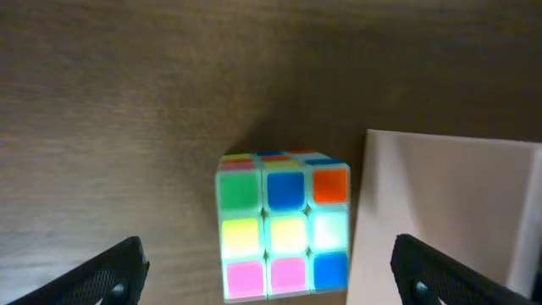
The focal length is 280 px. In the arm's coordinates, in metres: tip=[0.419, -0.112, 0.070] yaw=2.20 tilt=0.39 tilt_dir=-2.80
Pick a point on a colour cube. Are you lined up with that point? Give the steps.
Colour cube: at (283, 189)
Where the gripper would land: (264, 229)
Offset right in the picture ≈ 0.007 m
Offset up in the picture ≈ 0.017 m
Picture right, in the arm's axes = (cos(yaw), sin(yaw)) = (cos(2.20), sin(2.20)) = (-0.589, 0.808)
Picture up, in the arm's axes = (-sin(yaw), cos(yaw)) = (-0.808, -0.589)
Move = offset right * picture right + offset up * picture up = 0.007 * (-0.589, 0.808) + 0.017 * (-0.808, -0.589) = (-0.018, -0.004) m
New position = tip + move = (0.419, -0.112) + (-0.018, -0.004) = (0.401, -0.116) m
Distance to move = sqrt((-0.018)^2 + (-0.004)^2) = 0.018 m
Lined up (within 0.02 m)? 0.018 < 0.02, so yes
